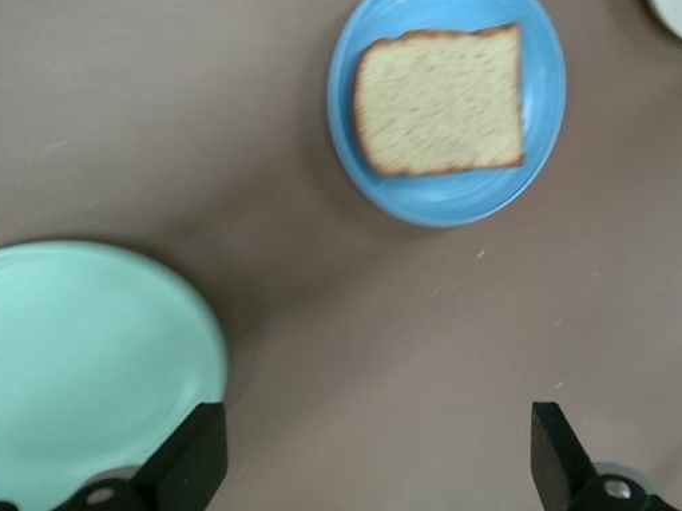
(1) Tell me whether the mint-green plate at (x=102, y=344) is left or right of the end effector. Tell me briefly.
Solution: The answer is left.
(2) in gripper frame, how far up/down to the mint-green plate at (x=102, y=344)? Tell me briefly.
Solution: Shift 4.3 centimeters down.
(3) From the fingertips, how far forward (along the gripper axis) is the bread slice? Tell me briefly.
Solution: Roughly 24.5 centimeters ahead of the tips.
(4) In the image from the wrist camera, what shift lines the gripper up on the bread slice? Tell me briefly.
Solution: 2.8 centimeters to the right and 13.3 centimeters up, roughly.
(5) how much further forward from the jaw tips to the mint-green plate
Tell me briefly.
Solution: 19.0 centimeters from the fingertips.
